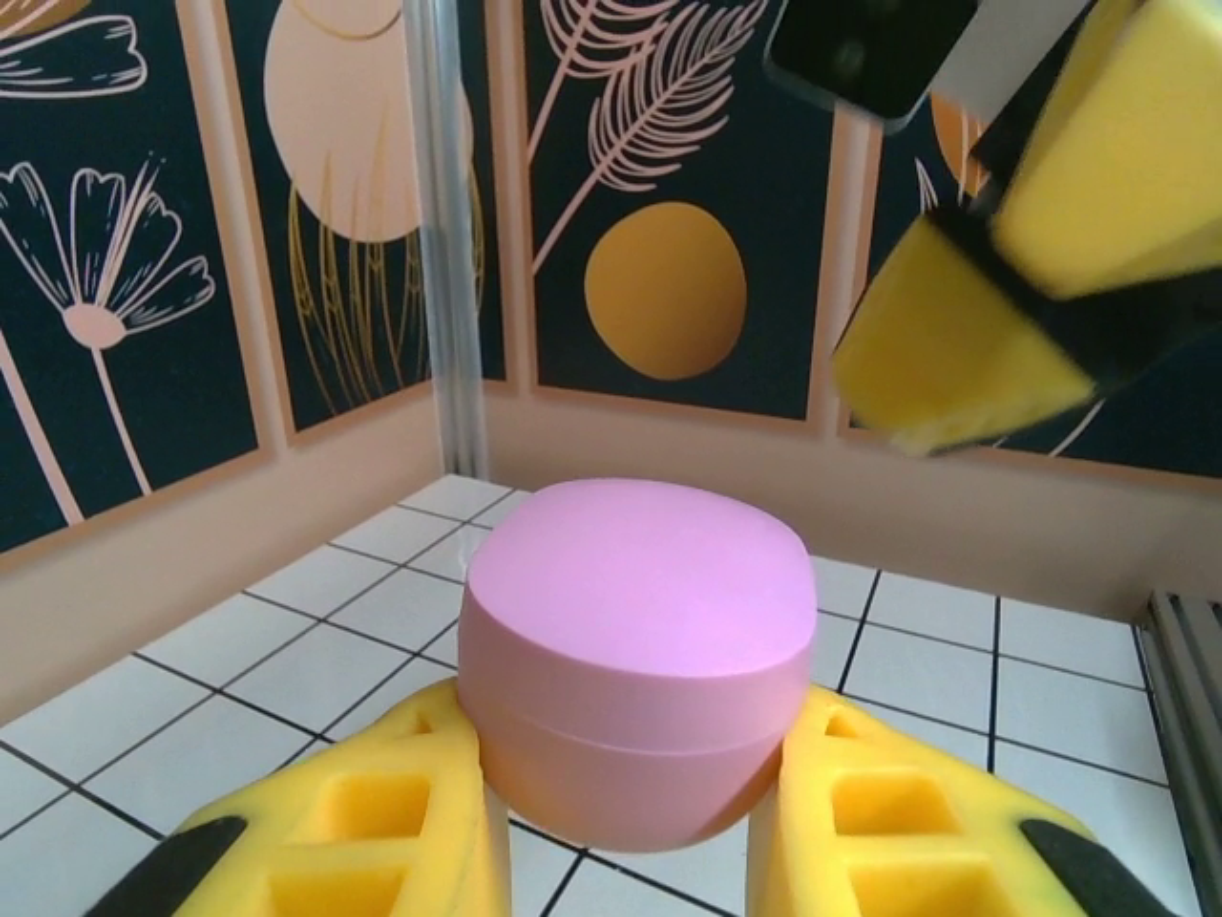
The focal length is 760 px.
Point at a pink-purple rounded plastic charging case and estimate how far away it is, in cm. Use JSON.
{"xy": [638, 660], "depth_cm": 6.7}
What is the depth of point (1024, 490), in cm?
68.2
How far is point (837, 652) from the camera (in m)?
0.583
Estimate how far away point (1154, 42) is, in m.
0.099
